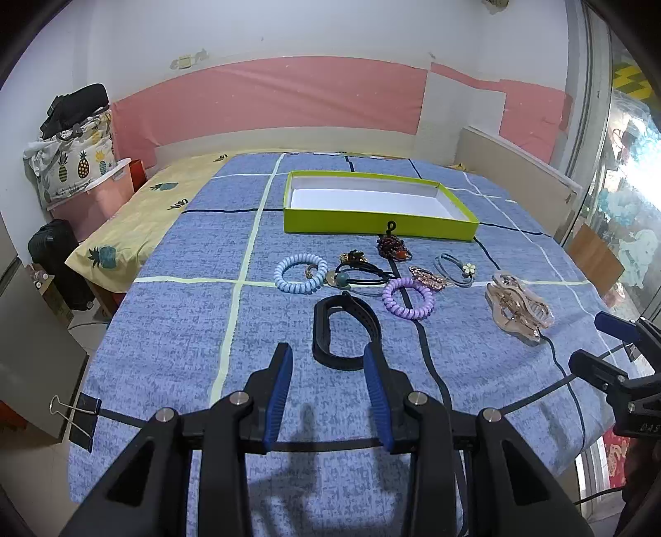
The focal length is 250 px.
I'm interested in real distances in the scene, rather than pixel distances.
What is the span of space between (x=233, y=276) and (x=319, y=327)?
0.374 ft

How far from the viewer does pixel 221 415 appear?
0.067 meters

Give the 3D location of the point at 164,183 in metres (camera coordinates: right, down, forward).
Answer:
(-0.887, -0.549, 1.098)

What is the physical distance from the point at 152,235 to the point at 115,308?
47.6cm

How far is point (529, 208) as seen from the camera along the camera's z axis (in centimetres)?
83.7

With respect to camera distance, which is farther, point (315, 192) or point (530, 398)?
point (315, 192)

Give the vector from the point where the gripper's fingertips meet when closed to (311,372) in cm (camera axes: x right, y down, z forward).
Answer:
(-1.1, 3.0, 4.7)

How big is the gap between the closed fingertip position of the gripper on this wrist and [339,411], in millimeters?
57

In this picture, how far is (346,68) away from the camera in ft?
3.449

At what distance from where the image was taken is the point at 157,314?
203 millimetres

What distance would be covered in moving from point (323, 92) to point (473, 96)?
3.130 ft

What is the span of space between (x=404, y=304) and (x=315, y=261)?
0.100 metres

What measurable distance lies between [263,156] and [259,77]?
1032 mm

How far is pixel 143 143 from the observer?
3.998ft

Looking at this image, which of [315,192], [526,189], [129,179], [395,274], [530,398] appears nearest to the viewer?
[530,398]

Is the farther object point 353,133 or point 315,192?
point 353,133

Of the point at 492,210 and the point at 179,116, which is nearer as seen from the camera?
the point at 492,210

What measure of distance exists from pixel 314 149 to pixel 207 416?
5.302ft

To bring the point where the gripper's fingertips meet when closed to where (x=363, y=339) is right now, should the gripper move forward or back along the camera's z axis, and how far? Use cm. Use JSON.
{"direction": "forward", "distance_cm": 7.2}

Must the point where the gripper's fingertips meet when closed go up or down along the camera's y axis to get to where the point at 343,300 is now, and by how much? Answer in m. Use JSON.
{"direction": "up", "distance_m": 0.020}

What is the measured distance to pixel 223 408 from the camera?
0.070m

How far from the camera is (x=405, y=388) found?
0.083m

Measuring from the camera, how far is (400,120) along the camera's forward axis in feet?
4.190

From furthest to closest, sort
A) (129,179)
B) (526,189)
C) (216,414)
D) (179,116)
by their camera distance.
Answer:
(179,116) → (129,179) → (526,189) → (216,414)

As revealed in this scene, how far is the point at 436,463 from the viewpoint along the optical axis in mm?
49

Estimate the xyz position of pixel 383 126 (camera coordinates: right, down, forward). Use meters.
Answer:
(0.342, -0.959, 1.309)

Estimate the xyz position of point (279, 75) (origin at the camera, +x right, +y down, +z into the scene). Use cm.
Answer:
(-26.9, -118.6, 106.9)
